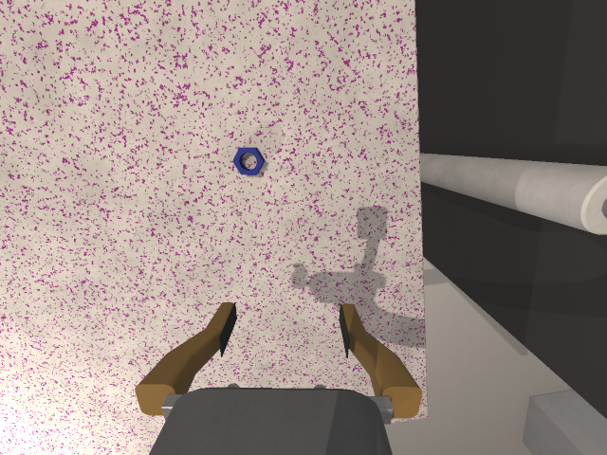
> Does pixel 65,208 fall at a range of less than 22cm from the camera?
Nope
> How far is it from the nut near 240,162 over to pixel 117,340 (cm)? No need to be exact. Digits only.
36
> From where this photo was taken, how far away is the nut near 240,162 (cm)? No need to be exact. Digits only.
30
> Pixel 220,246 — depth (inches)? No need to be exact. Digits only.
14
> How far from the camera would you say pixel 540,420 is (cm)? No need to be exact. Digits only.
140
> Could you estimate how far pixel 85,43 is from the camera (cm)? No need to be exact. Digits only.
26
